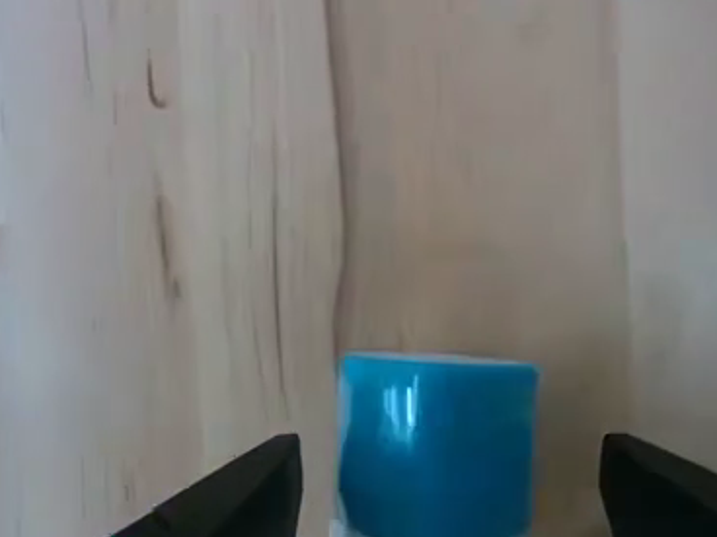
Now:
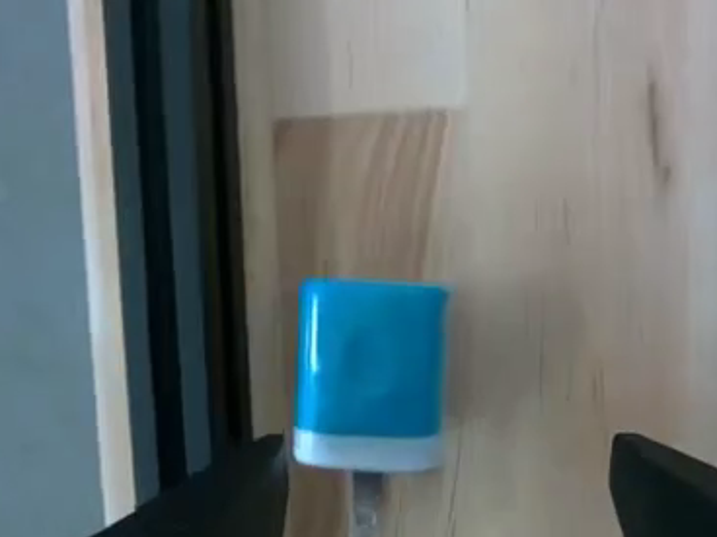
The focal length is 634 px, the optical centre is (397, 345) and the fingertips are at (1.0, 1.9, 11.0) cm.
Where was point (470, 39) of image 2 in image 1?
[7, 161]
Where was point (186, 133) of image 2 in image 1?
out of view
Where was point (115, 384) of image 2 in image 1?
out of view
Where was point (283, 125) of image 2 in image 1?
out of view
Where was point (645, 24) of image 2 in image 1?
[150, 142]
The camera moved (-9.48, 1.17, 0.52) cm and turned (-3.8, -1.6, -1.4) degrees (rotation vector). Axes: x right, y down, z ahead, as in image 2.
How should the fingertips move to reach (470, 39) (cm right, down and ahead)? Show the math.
In image 1: (7, 161)
Lens distortion: small
With the camera's turn undone = (7, 161) rotated by (3.8, 1.6, 1.4) degrees = (28, 109)
Parallax in x = 28 - 470 = -442 px
Pixels from centre = 28 - 397 = -369 px
Depth = (focal length * move right - pixels from centre * move ahead) / parallax = (634 * (-9.48) - (-369) * 0.52) / (-442) = (-6010.32 - (-191.88)) / (-442) = -5818.44 / (-442) = 13.2 cm
Right of the camera = (x - centre x) * depth / focal length = (470 - 397) * 13.2 / 634 = 1.5 cm
Down from the camera = (y - centre y) * depth / focal length = (39 - 345) * 13.2 / 634 = -6.4 cm
Offset = (right, down, depth) - fingertips = (1.5, -6.4, 13.2) - (1.0, 1.9, 11.0) = (0.5, -8.3, 2.2) cm
Between the fingers? no
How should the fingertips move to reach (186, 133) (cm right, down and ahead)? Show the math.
In image 1: out of view, so can't triangulate
Depth ≈ 12.8 cm
Right of the camera = (x - centre x) * depth / focal length = (186 - 397) * 12.8 / 634 = -4.3 cm
Down from the camera = (y - centre y) * depth / focal length = (133 - 345) * 12.8 / 634 = -4.3 cm
Offset = (right, down, depth) - fingertips = (-4.3, -4.3, 12.8) - (1.0, 1.9, 11.0) = (-5.3, -6.2, 1.8) cm
Between the fingers? no
